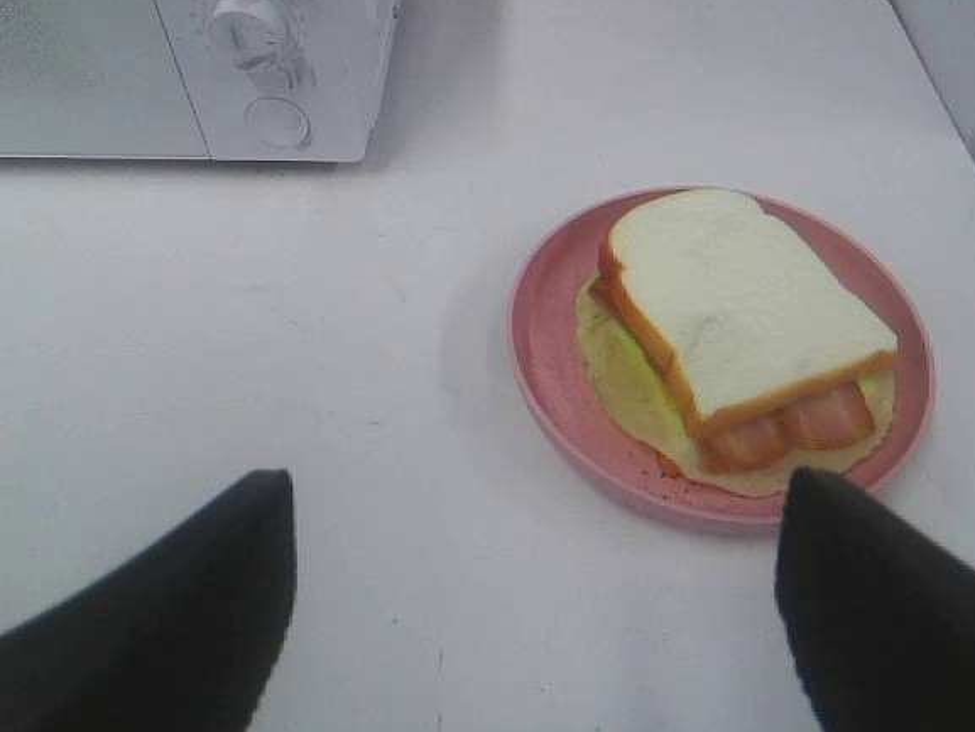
Query: Which way must you shift to be aligned with the sandwich: left or right? Reply in plain English.
Result: Looks like right.
Query: Compute the lateral displacement of the round button seen at (x=279, y=124) from the center of the fingertips. [millimetres] Roughly is fine. Reply in plain English.
Result: For the round button seen at (x=279, y=124): 144 millimeters left.
Query: distance left right from fingers to the round pink plate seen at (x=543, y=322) in millimetres? Roughly is fine. Reply in plain English.
Result: Just about 8 millimeters right.
Query: Determine if the end effector, advanced 500 millimeters along its pointing direction, would still be short of the sandwich. Return a boolean.
Result: false
